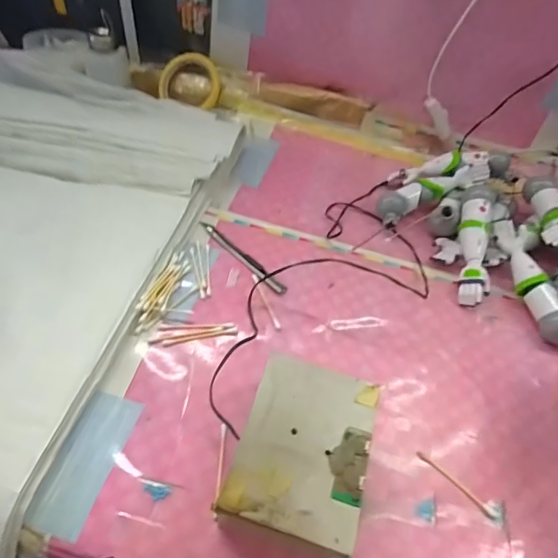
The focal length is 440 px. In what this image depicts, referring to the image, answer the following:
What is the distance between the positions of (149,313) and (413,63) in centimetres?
47.4

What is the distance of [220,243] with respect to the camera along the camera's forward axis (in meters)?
0.502

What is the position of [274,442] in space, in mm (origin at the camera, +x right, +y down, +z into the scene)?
(-3, 118, 317)

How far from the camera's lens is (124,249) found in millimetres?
704

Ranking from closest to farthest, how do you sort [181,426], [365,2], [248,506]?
[248,506], [181,426], [365,2]

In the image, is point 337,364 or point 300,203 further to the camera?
point 300,203

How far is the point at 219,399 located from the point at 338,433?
4.41 inches

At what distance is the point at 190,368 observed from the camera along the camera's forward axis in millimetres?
399

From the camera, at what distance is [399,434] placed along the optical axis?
0.386 m

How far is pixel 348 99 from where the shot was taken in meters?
0.647

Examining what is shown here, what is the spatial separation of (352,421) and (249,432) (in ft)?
0.254

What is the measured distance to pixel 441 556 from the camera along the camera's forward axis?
1.081 ft

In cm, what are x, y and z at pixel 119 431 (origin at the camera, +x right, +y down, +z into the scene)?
(-13.4, 12.7, 36.5)

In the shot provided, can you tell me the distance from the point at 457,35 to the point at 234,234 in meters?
0.371

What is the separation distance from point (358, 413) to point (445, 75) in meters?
0.474

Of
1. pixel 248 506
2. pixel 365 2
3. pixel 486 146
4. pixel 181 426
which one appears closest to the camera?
pixel 248 506

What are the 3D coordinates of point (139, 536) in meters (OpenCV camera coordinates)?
(-0.102, 0.187, 0.318)

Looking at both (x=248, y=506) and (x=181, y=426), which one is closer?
(x=248, y=506)

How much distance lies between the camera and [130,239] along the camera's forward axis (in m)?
0.711

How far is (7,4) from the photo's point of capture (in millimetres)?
699

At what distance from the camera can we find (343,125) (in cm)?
65.3

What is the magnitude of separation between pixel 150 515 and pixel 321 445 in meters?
0.138

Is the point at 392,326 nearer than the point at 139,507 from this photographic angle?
No
